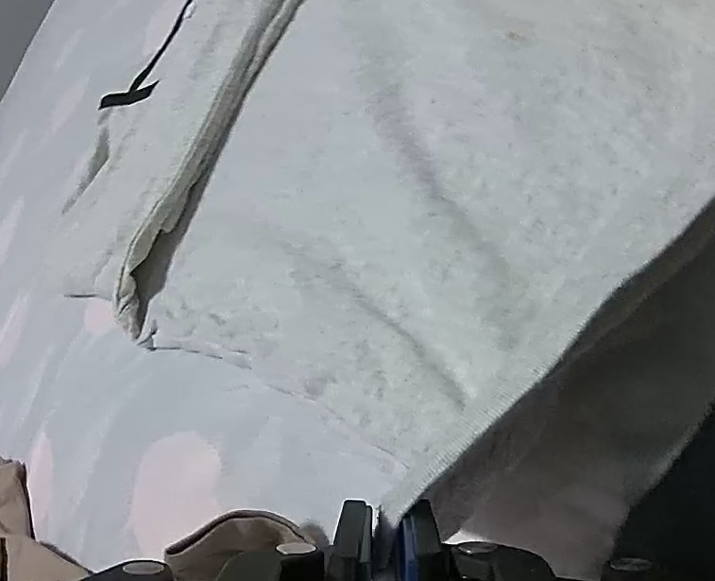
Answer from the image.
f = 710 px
depth to the point at x=637, y=116:
19.5 cm.
the point at x=97, y=505 observed depth:
35.2 cm.
camera-nearest of the point at x=72, y=355 and the point at x=4, y=170:
The point at x=72, y=355.
depth of the point at x=665, y=85:
19.1 cm.
the point at x=457, y=42 → the point at x=637, y=116 length:
9.2 cm.
the point at x=189, y=239/the point at x=457, y=42 farther from lens:
The point at x=189, y=239.
Euclidean the point at x=72, y=355–the point at x=665, y=85:
38.1 cm.
